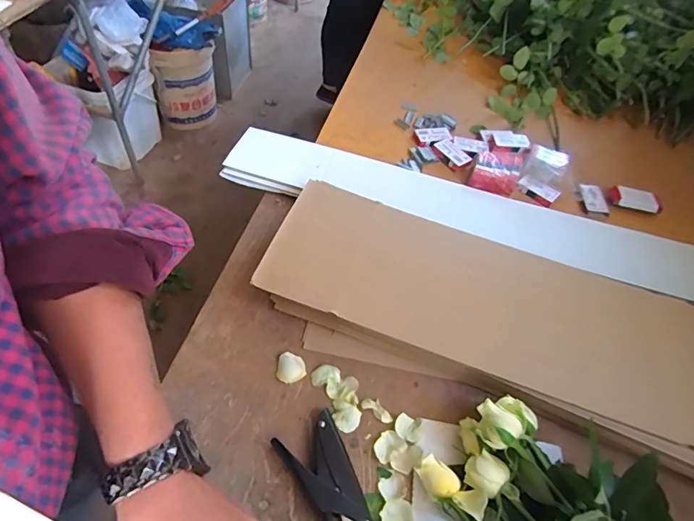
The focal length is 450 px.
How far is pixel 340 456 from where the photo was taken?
50.0 cm

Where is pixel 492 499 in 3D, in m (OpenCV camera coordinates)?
(0.151, 0.249, 0.481)

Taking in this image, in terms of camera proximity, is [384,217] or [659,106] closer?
[384,217]

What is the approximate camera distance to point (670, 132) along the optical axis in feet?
3.28

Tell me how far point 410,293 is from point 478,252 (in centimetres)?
13.0

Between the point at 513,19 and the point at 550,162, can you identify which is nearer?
the point at 550,162

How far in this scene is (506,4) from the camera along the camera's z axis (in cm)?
108.7

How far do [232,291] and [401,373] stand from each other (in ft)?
0.84

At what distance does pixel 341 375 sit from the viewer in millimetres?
576

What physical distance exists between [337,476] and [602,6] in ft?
3.59

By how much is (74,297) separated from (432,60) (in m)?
0.98

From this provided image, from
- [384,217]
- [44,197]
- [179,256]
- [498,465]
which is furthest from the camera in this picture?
[384,217]

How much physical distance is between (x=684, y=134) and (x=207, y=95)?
5.086 ft

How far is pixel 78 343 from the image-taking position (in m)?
0.30

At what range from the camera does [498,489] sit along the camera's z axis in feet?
1.56

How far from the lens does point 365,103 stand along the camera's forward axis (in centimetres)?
93.8

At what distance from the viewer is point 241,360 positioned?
0.57 metres

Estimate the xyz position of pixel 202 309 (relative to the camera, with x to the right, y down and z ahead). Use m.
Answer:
(-0.195, 0.066, 0.603)

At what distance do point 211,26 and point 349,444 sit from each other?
162.6 centimetres

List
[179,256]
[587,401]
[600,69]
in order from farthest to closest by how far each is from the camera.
[600,69], [587,401], [179,256]

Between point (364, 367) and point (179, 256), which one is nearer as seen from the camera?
point (179, 256)

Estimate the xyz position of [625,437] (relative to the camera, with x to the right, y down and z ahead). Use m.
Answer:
(0.318, 0.203, 0.536)

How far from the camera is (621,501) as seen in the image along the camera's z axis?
48.1cm
